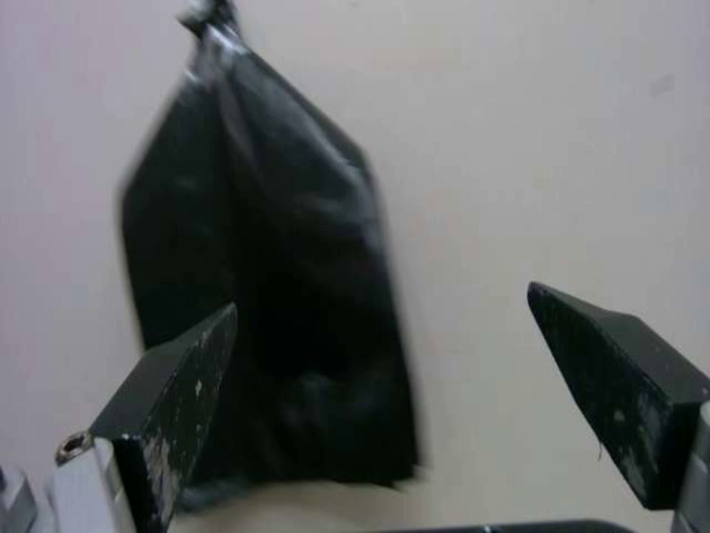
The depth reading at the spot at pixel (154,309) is 0.391 meters.
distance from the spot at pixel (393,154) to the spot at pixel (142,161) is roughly 0.281 meters
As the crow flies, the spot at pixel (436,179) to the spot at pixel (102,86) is 0.446 meters.
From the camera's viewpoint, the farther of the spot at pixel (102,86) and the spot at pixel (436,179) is the spot at pixel (102,86).
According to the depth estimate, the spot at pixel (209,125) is 0.375 meters from the camera.
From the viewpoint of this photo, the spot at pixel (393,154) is 0.373 meters away.
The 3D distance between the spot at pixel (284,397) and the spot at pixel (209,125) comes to 0.227 meters.
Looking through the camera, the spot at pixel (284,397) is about 0.368 meters away.
